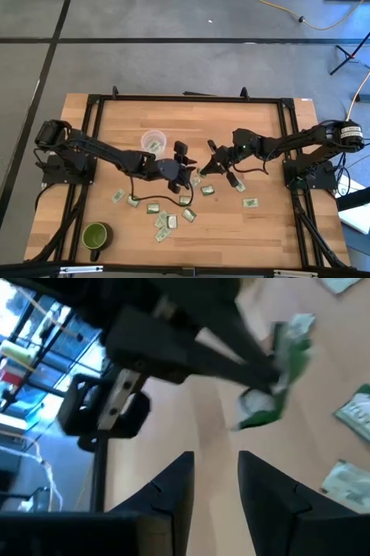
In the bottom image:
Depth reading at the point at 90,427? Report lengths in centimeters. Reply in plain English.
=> The estimated depth of the point at 90,427 from the camera is 16.4 cm.
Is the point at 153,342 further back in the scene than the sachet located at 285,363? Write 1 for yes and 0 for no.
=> 1
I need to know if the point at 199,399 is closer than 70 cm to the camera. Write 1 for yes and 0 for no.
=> 1
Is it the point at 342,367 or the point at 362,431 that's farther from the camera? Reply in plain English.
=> When the point at 342,367 and the point at 362,431 are compared by camera distance, the farther is the point at 342,367.
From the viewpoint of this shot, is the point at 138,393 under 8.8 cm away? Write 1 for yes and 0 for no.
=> 0
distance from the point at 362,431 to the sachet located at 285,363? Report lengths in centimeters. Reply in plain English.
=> A straight line from the point at 362,431 to the sachet located at 285,363 would be 16.3 cm long.
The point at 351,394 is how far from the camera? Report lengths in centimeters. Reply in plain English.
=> The image puts the point at 351,394 at a depth of 22.7 cm.
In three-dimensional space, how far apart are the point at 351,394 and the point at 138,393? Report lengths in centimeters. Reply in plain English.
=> Measured point to point, the point at 351,394 and the point at 138,393 are 19.5 cm apart.
